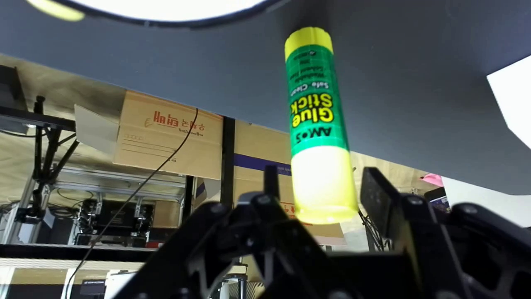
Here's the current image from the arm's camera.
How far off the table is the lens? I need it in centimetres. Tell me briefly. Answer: The lens's height over the table is 15.6 cm.
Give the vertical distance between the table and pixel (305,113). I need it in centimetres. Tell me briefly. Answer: Pixel (305,113) is 6.1 cm above the table.
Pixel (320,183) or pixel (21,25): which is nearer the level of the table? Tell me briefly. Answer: Of pixel (320,183) and pixel (21,25), pixel (21,25) is lower.
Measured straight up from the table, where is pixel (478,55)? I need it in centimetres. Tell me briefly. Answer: Pixel (478,55) is 0.0 cm above the table.
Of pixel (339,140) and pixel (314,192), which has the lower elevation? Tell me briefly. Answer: Of pixel (339,140) and pixel (314,192), pixel (339,140) is lower.
